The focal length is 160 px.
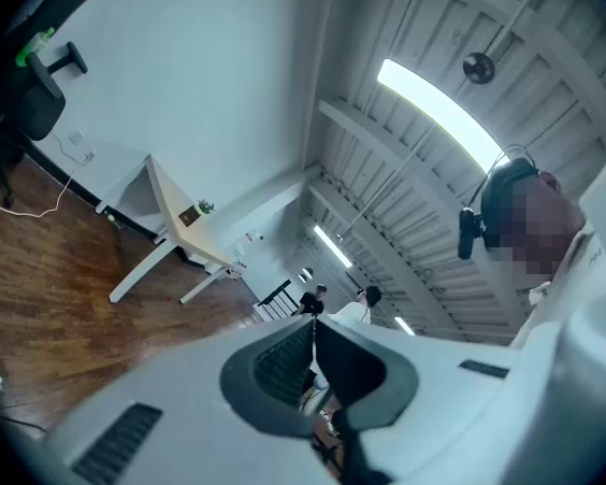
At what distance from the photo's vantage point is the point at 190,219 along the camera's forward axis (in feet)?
3.348

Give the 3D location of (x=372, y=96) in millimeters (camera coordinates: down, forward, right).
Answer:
(-1608, 1293, 732)

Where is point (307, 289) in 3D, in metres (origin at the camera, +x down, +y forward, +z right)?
(1.431, 4.792, 0.135)

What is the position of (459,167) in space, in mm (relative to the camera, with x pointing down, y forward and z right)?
(-747, 1101, 1550)

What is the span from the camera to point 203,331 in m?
1.511

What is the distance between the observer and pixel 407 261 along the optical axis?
2.611 m

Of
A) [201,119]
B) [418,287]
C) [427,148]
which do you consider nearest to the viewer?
[201,119]

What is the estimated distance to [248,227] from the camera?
9.299ft

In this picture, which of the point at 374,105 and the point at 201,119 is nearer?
the point at 201,119

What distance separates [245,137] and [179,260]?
6.326 feet

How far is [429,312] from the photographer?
239.4cm

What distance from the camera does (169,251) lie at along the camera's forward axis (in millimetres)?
847

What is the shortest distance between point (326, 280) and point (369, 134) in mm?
4189

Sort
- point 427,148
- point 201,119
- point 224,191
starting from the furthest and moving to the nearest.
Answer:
1. point 224,191
2. point 427,148
3. point 201,119

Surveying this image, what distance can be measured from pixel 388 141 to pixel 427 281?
8.187ft

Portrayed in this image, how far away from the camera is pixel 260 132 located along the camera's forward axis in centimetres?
166.5

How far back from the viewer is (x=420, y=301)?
245.0 cm

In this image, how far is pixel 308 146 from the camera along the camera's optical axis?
228.8 centimetres

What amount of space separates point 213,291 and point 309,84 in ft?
10.730

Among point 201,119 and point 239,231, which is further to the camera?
point 239,231

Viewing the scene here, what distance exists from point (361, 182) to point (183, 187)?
244.8cm

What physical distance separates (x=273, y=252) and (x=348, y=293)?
2661 mm

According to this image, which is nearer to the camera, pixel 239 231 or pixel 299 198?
pixel 239 231
